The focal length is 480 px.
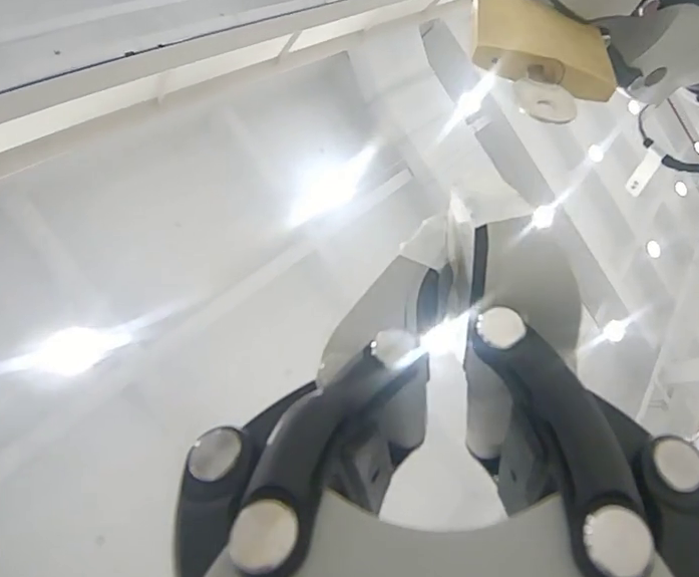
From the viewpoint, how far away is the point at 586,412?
0.235 ft

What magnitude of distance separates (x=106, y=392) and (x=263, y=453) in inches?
112.81

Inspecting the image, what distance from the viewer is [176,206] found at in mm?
2977

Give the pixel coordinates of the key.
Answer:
(547, 100)

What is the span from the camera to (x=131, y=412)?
2.69 metres

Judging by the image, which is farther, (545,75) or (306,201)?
(306,201)

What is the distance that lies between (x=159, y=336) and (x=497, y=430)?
299.1cm

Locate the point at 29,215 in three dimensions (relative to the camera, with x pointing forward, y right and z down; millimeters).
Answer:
(2596, -1620, -372)

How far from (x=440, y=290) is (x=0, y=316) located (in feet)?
9.67

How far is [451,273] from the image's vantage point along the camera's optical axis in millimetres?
111

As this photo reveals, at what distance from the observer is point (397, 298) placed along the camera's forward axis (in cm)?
10.0

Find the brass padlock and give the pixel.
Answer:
(533, 38)

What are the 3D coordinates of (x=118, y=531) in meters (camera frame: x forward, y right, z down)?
(2.557, -1.081, 1.145)

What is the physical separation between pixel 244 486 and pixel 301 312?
129.61 inches

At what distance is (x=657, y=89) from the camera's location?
193mm

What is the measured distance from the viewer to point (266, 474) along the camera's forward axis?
0.07 meters

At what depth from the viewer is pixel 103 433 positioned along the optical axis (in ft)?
8.58

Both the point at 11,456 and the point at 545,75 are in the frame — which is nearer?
the point at 545,75
